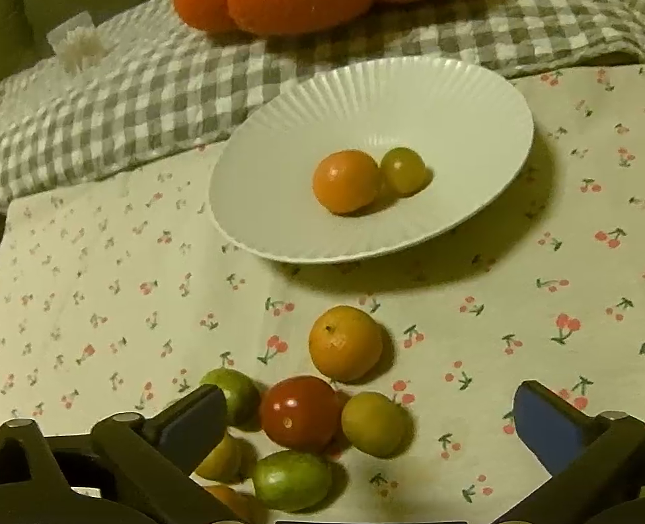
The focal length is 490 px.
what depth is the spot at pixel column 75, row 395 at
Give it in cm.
Roughly 29.5 cm.
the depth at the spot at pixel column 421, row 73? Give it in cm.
Roughly 34.8 cm.
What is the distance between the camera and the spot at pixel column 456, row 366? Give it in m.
Roughly 0.222 m.
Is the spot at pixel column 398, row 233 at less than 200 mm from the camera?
Nope.
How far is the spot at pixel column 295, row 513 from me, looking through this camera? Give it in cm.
Roughly 19.9 cm.
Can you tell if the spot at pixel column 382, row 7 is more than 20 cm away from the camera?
Yep.
